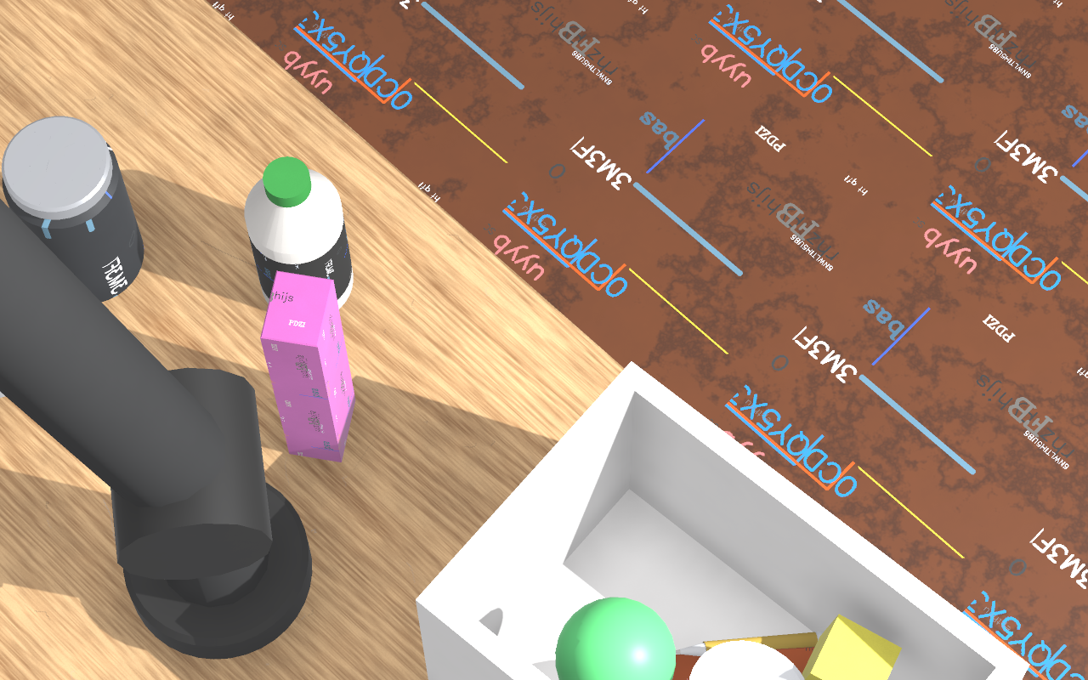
### What is the depth value of the box at (308,365)? No need to be exact.
6 feet

### Tell me whether the spot at pixel (743,441) is closer to the camera than the jar at (75,201). (Y/N)
N

### Distance of the bottle at (297,227) from the lens? No need to be exact.
6 feet

### Compute the depth of the spot at pixel (744,645) in camera coordinates. No need to be exact.
5 feet

### depth of the spot at pixel (591,636)
No need to be exact.
5 feet

### camera distance: the spot at pixel (605,499) less than the spot at pixel (978,603)? (Y/N)
Y

### What is the depth value of the spot at pixel (288,340)? No need to be exact.
5 feet

### Measure the straight-line distance from the spot at pixel (743,441) to the jar at (75,201). No need to be exact.
3 feet

